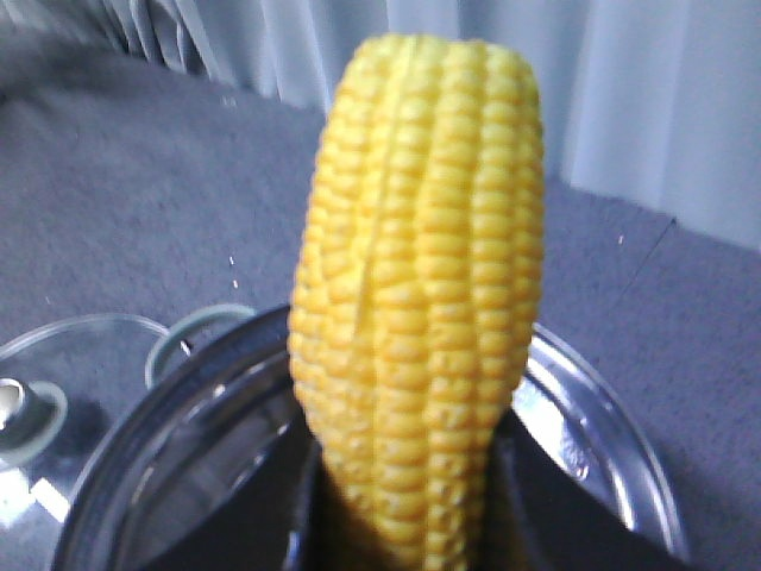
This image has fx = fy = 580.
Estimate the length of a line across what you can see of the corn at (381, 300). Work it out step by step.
Physical size ≈ 3.6 cm
Edges: (293, 286), (533, 326)
Size in pixels = √((533 - 293)² + (326 - 286)²) = 243 px
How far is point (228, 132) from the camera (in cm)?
75.3
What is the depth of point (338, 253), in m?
0.082
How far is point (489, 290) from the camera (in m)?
0.079
